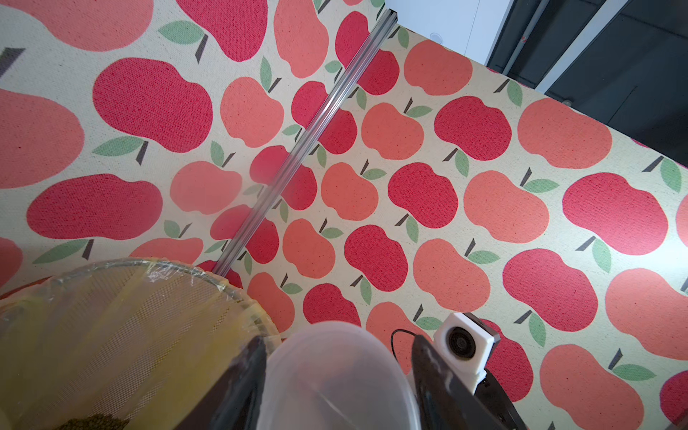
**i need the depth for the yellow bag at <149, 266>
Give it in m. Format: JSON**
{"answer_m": 0.287}

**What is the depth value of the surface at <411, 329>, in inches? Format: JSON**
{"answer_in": 24.4}

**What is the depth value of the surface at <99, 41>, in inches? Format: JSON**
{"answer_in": 12.5}

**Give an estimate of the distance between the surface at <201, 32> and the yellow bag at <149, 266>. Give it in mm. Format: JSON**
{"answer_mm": 365}

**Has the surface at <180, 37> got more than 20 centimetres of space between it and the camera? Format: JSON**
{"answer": true}

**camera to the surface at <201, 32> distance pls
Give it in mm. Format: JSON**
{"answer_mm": 406}

